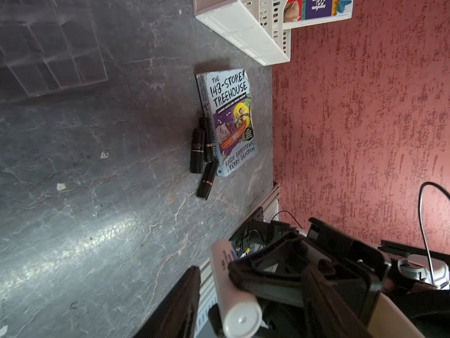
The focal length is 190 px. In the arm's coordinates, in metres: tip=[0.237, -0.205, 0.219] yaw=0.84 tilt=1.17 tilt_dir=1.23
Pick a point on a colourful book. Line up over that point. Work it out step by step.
Colourful book: at (224, 87)
Spot straight below the gripper: (247, 274)
Gap right in the image ≈ 0.255 m (measured parallel to the ground, though from here the point appears left of the landing spot)
Gap up in the image ≈ 0.169 m
Image right, in the arm's axes = (cos(yaw), sin(yaw)) = (cos(0.84), sin(0.84)) = (0.667, 0.745)
Image up, in the arm's axes = (-sin(yaw), cos(yaw)) = (-0.745, 0.667)
Move = gap right * image right + gap up * image up = 0.255 * (0.667, 0.745) + 0.169 * (-0.745, 0.667) = (0.044, 0.303) m
Target = tip + move = (0.237, -0.205) + (0.044, 0.303) = (0.281, 0.098) m
Length of the move = sqrt(0.044^2 + 0.303^2) = 0.306 m
Lined up before moving (within 0.02 m)? 0.306 >= 0.02, so no
